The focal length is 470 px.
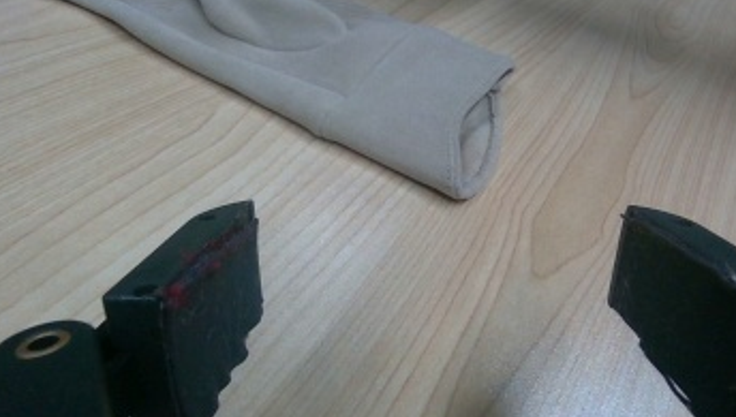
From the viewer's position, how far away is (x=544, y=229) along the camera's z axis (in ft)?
0.510

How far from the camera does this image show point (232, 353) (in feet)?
0.264

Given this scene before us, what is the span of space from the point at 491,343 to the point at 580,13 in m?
0.229

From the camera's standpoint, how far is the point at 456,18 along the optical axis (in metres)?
0.251

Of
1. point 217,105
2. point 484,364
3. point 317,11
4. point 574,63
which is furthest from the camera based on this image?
point 574,63

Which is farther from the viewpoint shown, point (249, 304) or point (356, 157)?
point (356, 157)

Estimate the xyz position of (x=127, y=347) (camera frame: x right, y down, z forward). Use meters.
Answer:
(-0.032, 0.019, 0.063)

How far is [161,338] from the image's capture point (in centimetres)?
6.2

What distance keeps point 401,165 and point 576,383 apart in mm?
88

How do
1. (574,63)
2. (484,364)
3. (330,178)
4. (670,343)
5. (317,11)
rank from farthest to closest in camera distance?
(574,63) → (317,11) → (330,178) → (484,364) → (670,343)

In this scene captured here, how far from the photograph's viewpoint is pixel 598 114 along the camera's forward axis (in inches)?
8.03

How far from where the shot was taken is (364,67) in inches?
7.55

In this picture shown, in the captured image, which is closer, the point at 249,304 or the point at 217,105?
the point at 249,304

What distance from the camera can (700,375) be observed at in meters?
0.072

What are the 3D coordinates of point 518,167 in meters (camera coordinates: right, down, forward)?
(0.058, -0.016, 0.175)

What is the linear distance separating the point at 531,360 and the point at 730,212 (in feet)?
0.368

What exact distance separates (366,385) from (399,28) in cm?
15.5

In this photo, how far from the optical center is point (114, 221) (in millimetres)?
143

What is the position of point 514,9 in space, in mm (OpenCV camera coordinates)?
(85, -114, 264)

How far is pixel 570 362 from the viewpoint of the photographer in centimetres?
12.4

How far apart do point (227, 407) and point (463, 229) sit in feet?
0.285

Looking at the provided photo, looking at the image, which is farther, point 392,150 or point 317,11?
point 317,11

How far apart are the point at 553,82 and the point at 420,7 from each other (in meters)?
0.086
